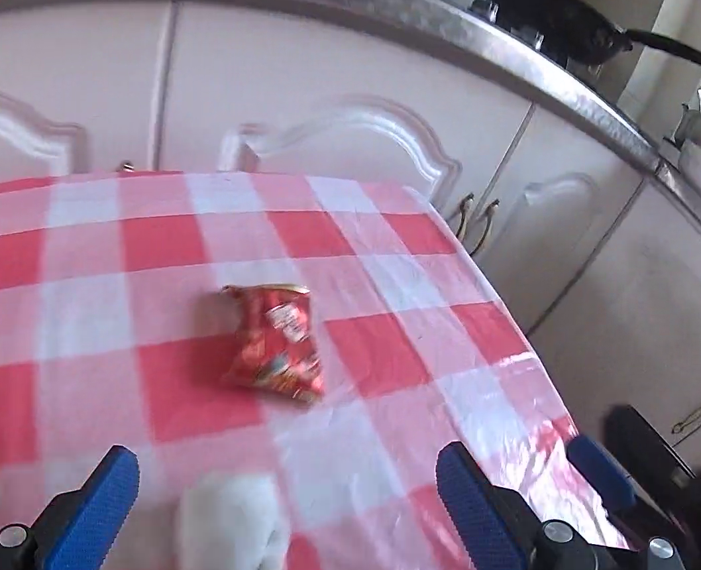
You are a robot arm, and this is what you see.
Operator: Find any cabinets and give the pixel.
Robot: (327,99)
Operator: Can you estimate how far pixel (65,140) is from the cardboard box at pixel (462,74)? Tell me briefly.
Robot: I can't spot any cardboard box.
